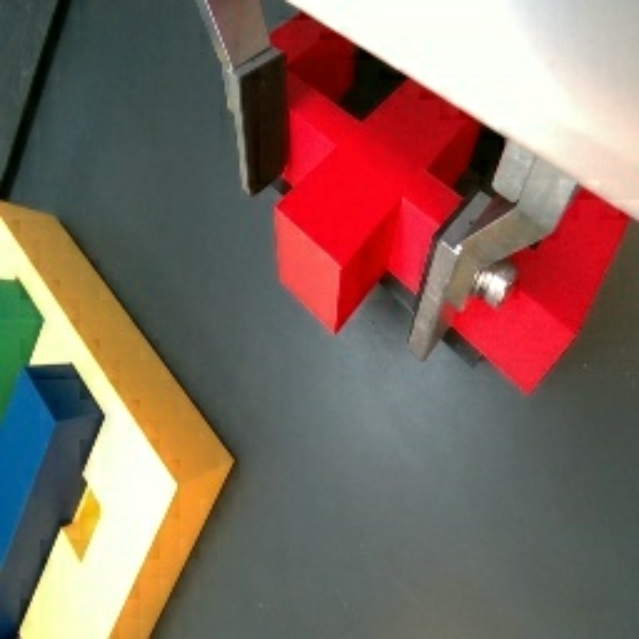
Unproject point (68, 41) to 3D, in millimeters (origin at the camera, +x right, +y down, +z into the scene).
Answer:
(-210, -182, 334)

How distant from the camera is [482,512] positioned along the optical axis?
7.51 inches

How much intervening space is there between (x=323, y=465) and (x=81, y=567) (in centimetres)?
15.2

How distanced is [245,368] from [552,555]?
17.9 cm

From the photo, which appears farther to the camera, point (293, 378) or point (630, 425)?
point (293, 378)

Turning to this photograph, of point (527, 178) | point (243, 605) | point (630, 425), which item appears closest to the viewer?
point (527, 178)

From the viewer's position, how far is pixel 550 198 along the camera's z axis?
0.091m

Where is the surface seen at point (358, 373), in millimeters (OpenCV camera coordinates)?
(26, 21, 219)

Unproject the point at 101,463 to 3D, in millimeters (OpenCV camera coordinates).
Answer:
(-123, 61, 225)

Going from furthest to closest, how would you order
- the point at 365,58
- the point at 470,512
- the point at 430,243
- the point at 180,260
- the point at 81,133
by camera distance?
the point at 81,133
the point at 180,260
the point at 365,58
the point at 470,512
the point at 430,243

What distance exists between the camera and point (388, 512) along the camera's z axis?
21.0 centimetres

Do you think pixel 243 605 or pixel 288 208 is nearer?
pixel 288 208

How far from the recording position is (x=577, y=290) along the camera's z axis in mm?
122

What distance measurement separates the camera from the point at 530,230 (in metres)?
0.098

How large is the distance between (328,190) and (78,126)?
0.950ft

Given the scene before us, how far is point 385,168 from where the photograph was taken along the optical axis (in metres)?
0.144

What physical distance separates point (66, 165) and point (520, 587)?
39.4cm

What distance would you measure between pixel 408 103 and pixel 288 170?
0.185 ft

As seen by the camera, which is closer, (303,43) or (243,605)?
(303,43)

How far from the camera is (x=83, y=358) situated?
234 mm

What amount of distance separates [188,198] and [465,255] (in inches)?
8.46

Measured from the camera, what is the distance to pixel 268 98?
0.160m

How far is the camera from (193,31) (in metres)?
0.276
